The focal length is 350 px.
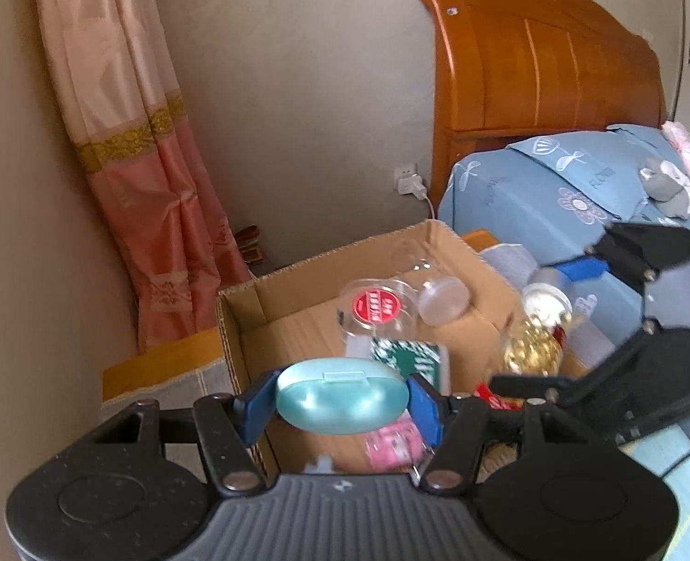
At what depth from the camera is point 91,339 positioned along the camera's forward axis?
426 mm

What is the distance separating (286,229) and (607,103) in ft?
4.812

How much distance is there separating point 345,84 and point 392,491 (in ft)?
3.372

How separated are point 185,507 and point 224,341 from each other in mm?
240

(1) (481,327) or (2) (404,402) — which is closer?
(2) (404,402)

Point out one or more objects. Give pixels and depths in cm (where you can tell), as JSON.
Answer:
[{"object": "pale teal oval case", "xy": [342, 394], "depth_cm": 12.9}, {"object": "clear lid", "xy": [444, 295]}, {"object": "pink packet", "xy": [393, 443], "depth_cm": 23.3}, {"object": "open cardboard box", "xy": [254, 297], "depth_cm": 33.4}, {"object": "bed", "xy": [569, 205], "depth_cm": 74.0}]

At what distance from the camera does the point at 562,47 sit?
2.766ft

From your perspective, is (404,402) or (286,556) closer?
(286,556)

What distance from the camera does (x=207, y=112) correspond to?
781 millimetres

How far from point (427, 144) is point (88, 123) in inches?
40.19

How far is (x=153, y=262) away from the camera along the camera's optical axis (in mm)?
638

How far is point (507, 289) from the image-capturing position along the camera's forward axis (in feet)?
0.969

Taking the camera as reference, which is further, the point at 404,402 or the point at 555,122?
the point at 555,122

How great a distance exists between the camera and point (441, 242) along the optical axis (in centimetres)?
38.0

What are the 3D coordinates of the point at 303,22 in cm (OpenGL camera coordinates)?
(-10.9, 68.8, -72.4)

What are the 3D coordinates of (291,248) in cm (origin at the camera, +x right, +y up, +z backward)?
(-18.3, 11.1, -116.4)

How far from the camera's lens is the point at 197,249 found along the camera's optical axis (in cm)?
66.1

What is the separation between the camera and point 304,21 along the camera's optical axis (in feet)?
2.369
